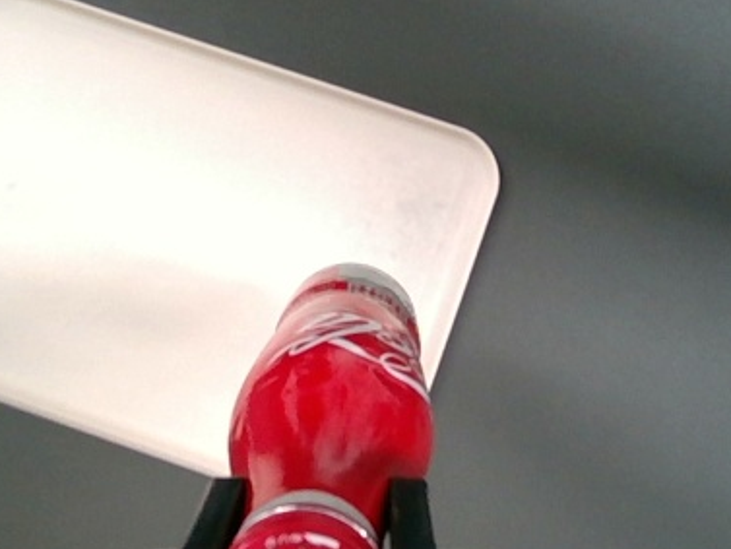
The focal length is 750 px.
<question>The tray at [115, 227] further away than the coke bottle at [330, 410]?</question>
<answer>yep</answer>
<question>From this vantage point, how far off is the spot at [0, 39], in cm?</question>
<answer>49.0 centimetres</answer>
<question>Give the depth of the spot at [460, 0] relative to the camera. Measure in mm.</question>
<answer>485 millimetres</answer>
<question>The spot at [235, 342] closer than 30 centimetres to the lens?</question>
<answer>nope</answer>
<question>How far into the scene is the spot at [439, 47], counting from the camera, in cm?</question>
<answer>48.6 centimetres</answer>
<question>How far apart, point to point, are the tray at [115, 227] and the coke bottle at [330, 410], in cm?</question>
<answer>38.1 centimetres</answer>
